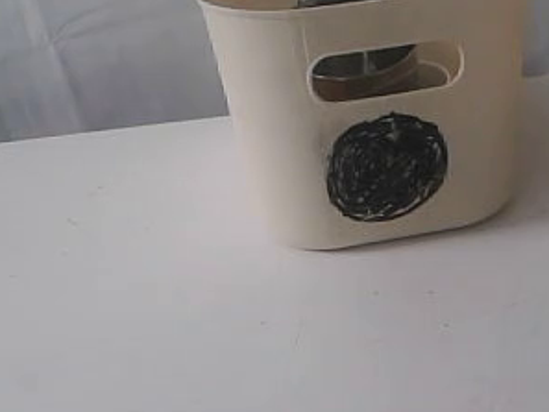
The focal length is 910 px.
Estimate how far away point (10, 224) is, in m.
0.595
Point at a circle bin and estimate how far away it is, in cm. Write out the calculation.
Pixel: (368, 167)
Edge pixels: (226, 91), (523, 49)
Size in the image = √((523 − 226)² + (91 − 49)²) = 300 px
Actual size ≈ 15.8 cm
Distance = focal length × actual size / size in the image = 910 × 15.8 / 300 = 47.9 cm
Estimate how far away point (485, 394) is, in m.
0.407
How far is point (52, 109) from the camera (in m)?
0.775
